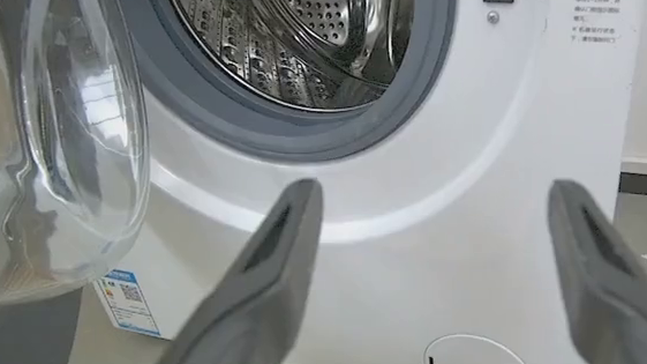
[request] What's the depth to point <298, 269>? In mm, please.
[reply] Roughly 94 mm.
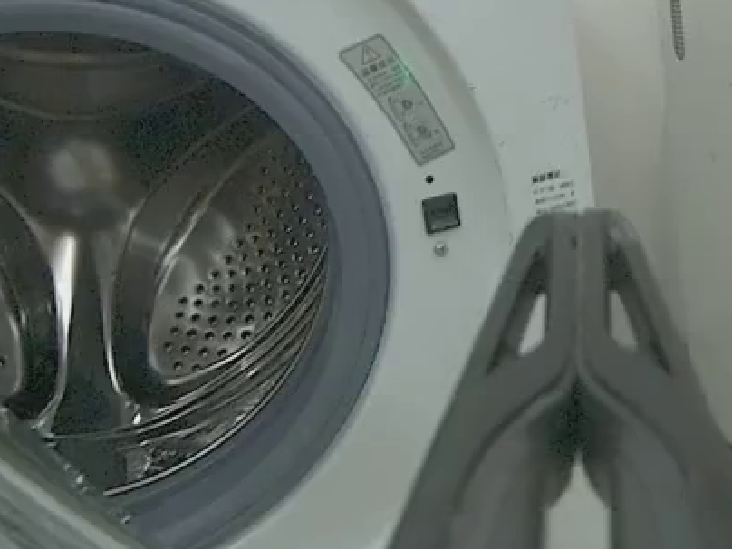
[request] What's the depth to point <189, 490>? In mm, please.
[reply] Roughly 566 mm.
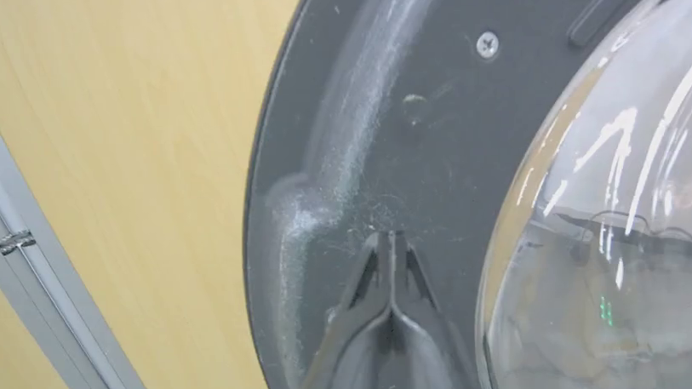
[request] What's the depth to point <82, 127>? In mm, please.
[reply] Roughly 517 mm.
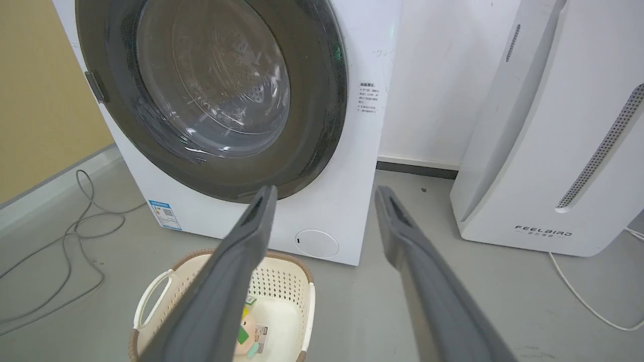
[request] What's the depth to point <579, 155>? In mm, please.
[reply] Roughly 500 mm.
